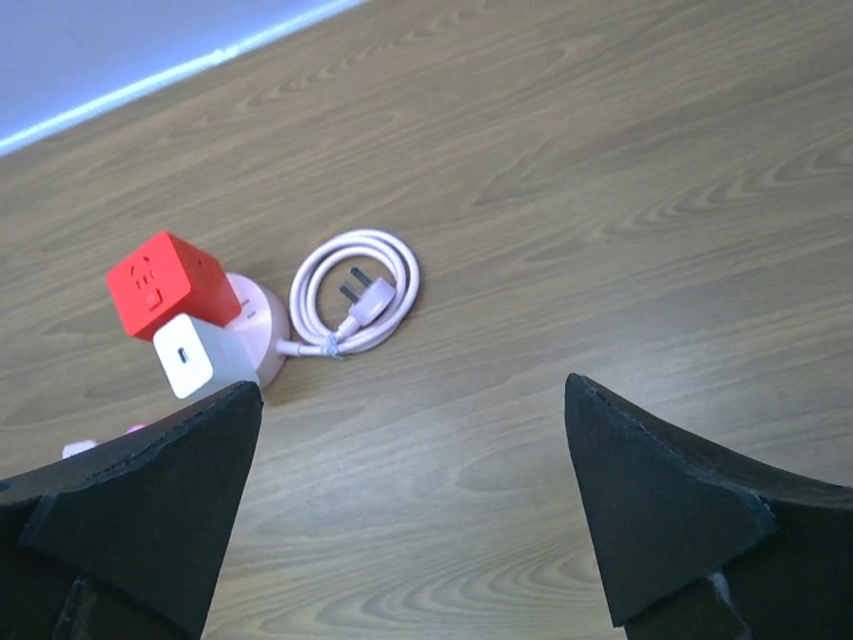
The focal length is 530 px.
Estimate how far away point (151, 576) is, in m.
0.093
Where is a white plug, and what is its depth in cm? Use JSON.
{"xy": [203, 356], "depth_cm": 34.3}
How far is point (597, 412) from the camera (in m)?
0.119
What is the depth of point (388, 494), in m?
0.374
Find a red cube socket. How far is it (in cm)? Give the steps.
Position in the image: (167, 279)
Edge pixels: (119, 315), (220, 264)
Size in pixels = √((220 − 119)² + (315 − 264)²) = 113 px
Actual size ≈ 8.0 cm
Distance = focal length × actual size / size in pixels = 530 × 8.0 / 113 = 37.5 cm
